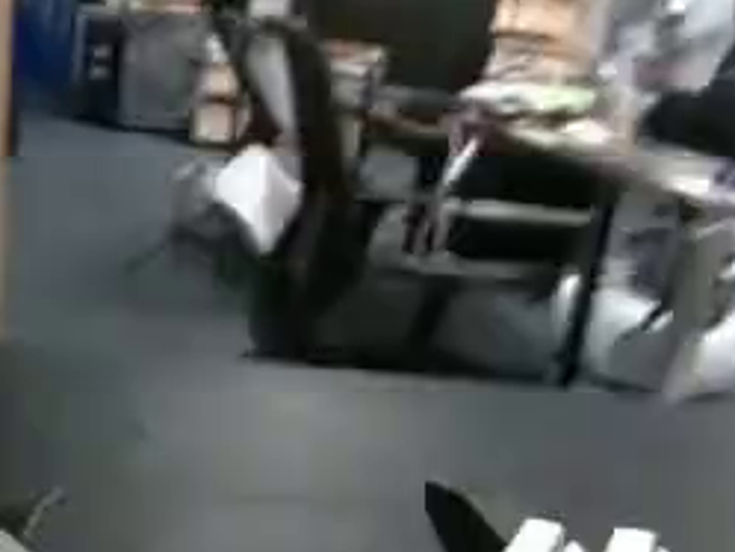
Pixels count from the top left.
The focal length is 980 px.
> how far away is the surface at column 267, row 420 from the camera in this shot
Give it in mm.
559
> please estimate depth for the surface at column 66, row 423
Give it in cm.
51.0
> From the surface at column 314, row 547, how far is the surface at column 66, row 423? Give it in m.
0.159
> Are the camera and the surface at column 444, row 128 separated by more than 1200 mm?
yes
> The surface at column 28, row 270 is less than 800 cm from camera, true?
yes
